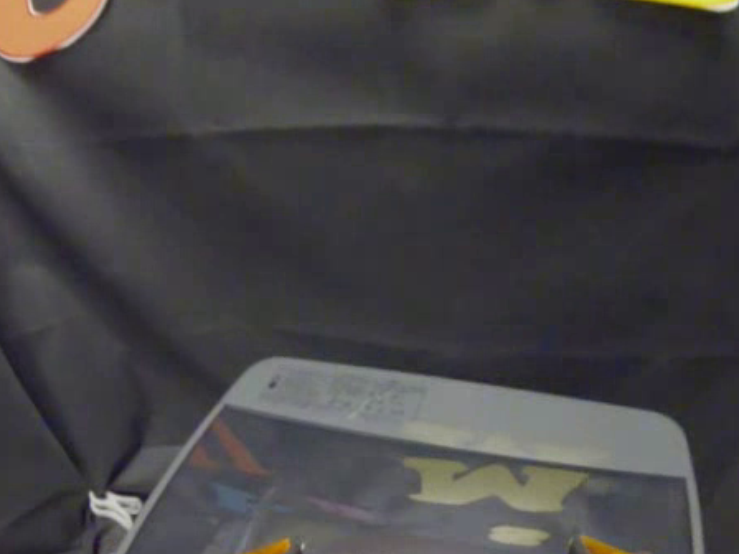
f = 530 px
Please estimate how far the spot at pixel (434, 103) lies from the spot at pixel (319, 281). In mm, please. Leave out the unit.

295

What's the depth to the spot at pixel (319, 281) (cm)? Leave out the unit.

68.7

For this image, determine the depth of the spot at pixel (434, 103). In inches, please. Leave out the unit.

21.1

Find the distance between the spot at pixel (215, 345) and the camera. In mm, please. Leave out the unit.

787

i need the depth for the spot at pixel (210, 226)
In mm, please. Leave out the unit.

681

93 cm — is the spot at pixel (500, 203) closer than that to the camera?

Yep

